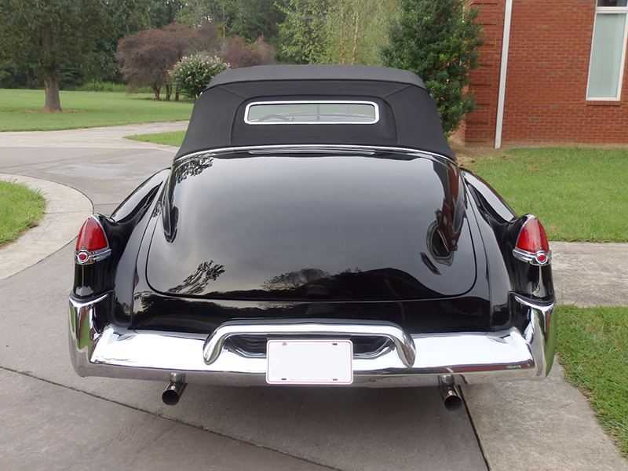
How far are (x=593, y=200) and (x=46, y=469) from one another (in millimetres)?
6515

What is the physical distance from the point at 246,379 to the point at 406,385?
586mm

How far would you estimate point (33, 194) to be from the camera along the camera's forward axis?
272 inches

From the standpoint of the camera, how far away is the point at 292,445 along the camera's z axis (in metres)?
2.31

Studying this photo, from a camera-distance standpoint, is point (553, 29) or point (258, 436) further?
point (553, 29)

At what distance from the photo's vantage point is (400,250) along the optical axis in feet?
7.05

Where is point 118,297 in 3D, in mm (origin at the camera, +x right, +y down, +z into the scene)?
(-776, 245, 2207)

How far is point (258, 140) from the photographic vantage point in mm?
2963

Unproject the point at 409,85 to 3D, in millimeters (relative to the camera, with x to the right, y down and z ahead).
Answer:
(541, -848, 3146)

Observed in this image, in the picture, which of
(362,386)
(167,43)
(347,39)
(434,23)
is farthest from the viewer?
(167,43)

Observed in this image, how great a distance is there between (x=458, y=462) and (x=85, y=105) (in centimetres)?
3329

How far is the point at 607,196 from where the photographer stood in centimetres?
699

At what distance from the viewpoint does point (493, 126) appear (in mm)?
11953

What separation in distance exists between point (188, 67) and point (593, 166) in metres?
20.0

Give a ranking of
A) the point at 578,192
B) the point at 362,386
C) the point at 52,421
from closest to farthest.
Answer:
the point at 362,386 < the point at 52,421 < the point at 578,192

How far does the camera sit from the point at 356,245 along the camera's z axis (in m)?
2.15

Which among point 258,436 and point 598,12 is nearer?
point 258,436

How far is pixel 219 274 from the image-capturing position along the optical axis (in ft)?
6.98

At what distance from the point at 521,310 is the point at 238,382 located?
1.12 m

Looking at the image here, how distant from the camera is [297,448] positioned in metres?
2.28

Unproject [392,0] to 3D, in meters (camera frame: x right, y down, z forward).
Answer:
(2.38, -7.10, 16.75)

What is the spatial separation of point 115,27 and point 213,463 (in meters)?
28.6
